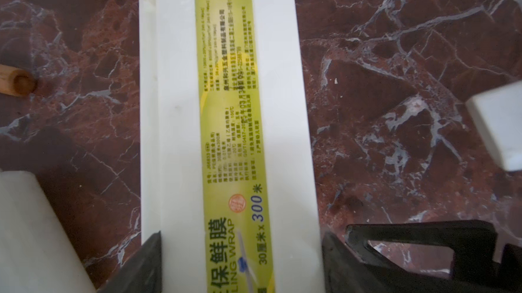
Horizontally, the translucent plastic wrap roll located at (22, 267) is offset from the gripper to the left.
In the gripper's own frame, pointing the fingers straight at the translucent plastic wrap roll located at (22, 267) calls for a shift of 13.0cm to the left and 3.0cm down.
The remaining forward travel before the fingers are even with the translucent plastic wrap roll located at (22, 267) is 0.7cm.
